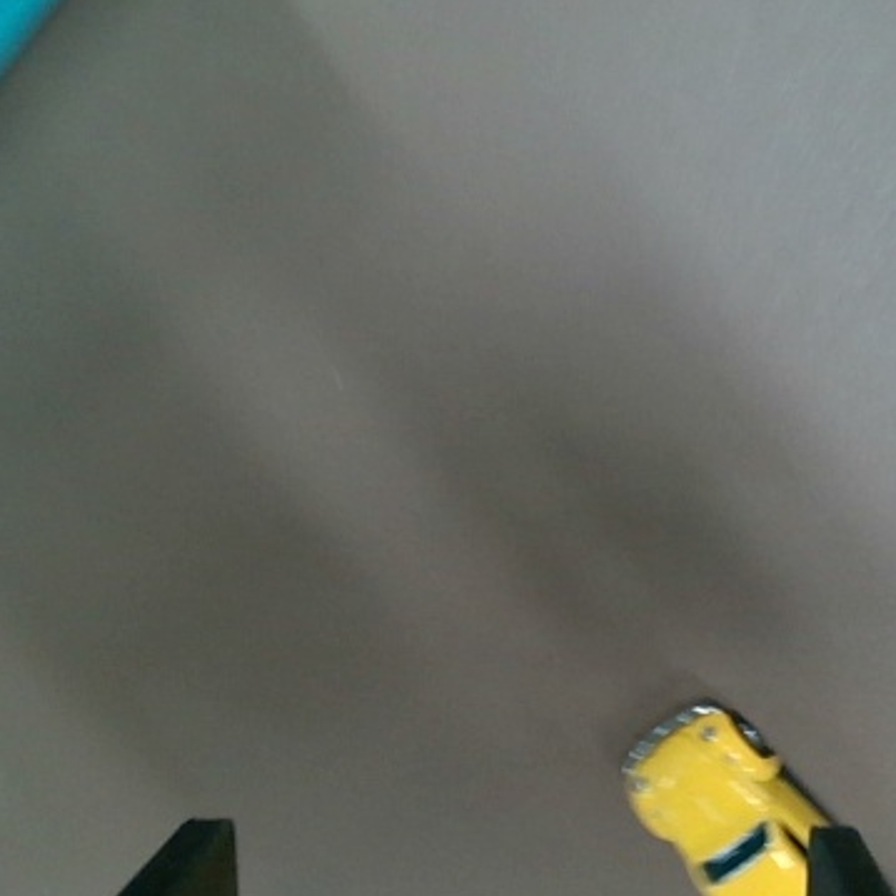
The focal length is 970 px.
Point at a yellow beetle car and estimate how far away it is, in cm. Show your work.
Position in the image: (710, 787)
Edge pixels: (692, 880), (800, 792)
Size in pixels = sqrt((800 - 692)^2 + (880 - 792)^2) = 139 px
Physical size ≈ 4.7 cm
Distance from the camera = focal length * physical size / size in pixels = 970 * 4.7 / 139 = 32.8 cm
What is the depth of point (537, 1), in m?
0.296
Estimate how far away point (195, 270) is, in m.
0.334
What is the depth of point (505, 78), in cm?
30.3
